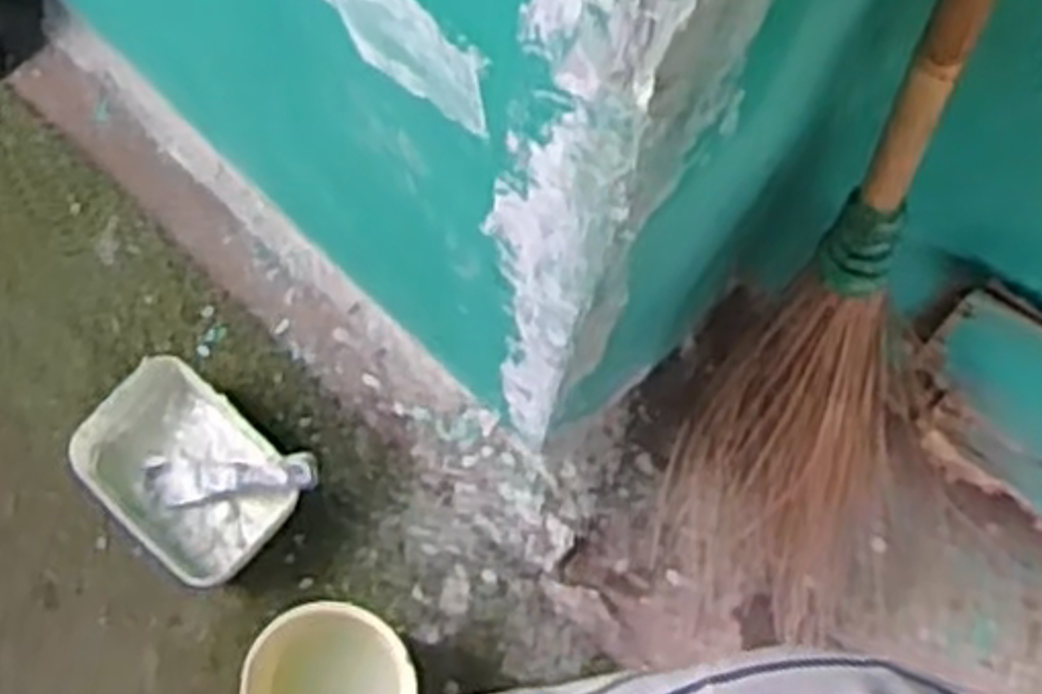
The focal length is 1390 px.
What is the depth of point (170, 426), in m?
1.314
